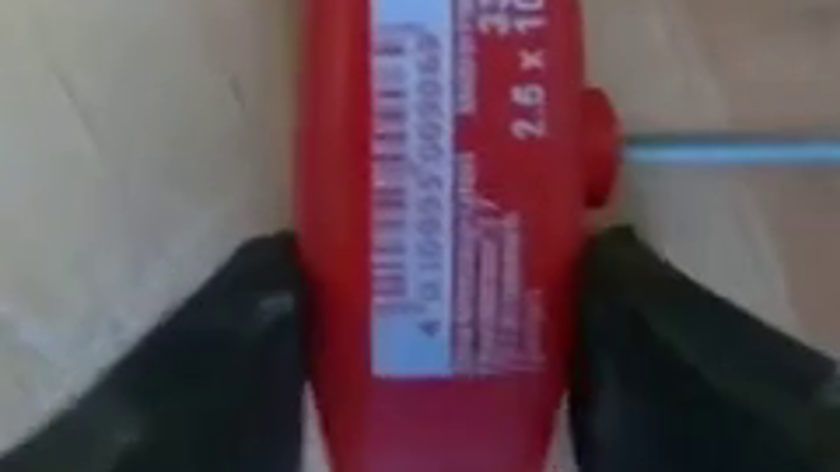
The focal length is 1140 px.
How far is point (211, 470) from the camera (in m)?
0.062
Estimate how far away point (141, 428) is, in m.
0.065
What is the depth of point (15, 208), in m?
0.094
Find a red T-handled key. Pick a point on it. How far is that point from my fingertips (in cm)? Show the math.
Where the fingertips would meet: at (433, 273), depth: about 10.9 cm
Red T-handled key: at (456, 127), depth: about 8.7 cm
Ahead = object depth - fingertip depth = 8.7 - 10.9 = -2.2 cm
Right of the fingertips: about 0.0 cm
Down from the fingertips: about -1.5 cm
Straight-line distance = sqrt(ahead^2 + right^2 + down^2) = sqrt((-2.2)^2 + 0.0^2 + (-1.5)^2) = 2.7 cm
